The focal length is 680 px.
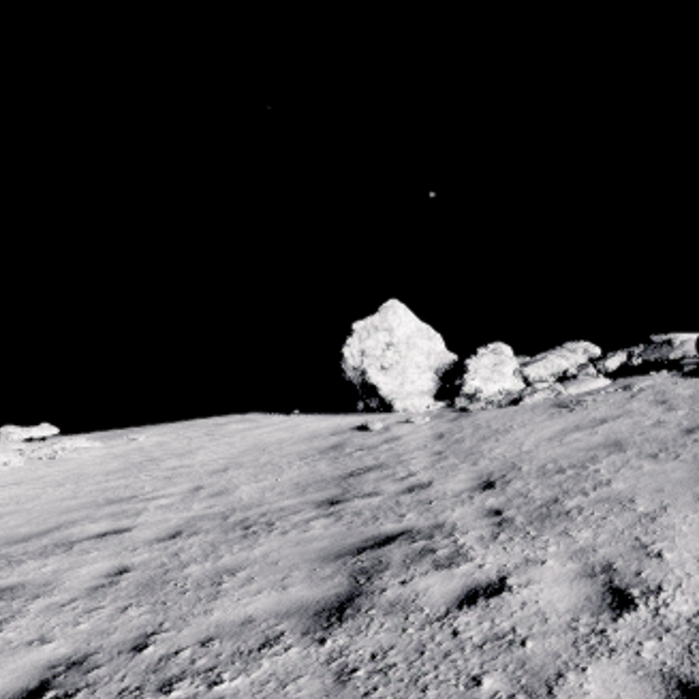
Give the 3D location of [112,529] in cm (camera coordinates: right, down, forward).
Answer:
(-321, 251, 952)

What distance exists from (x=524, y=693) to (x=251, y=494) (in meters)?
7.65

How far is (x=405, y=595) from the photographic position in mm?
5441

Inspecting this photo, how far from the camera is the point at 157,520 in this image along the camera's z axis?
9.80m

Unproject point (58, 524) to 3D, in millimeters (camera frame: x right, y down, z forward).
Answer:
(-4158, 2587, 10109)

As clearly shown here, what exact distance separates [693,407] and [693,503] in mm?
5327

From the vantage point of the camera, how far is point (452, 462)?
10.8 metres

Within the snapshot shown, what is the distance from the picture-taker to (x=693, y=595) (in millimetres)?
4542

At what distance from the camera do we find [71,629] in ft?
19.1

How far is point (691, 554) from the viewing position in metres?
5.20

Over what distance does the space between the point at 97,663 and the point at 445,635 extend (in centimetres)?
258

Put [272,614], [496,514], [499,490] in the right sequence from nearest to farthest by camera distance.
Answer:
1. [272,614]
2. [496,514]
3. [499,490]

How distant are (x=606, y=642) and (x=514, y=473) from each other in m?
5.27

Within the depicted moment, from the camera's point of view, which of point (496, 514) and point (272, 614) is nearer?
point (272, 614)

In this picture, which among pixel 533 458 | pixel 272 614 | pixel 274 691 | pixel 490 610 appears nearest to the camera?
pixel 274 691

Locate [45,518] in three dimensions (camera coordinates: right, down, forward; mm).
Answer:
(-4535, 2605, 10575)

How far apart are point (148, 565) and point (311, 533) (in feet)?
5.88

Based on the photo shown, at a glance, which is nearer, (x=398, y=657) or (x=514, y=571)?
(x=398, y=657)

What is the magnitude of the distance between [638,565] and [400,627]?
6.54 feet

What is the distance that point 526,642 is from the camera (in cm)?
427

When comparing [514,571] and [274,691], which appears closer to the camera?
[274,691]

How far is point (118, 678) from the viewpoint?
473cm

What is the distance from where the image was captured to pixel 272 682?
4.30 metres
